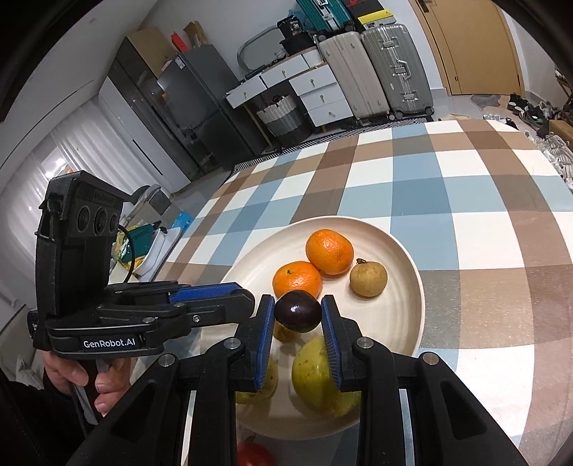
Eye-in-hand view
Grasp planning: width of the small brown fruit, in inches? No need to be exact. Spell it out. One inch.
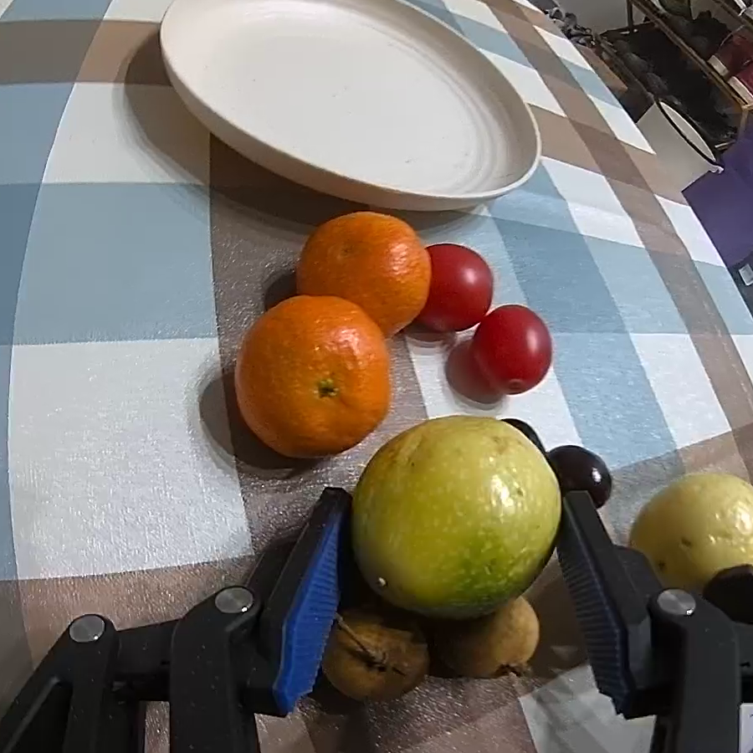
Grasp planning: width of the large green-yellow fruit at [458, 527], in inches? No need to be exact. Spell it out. Two inches.
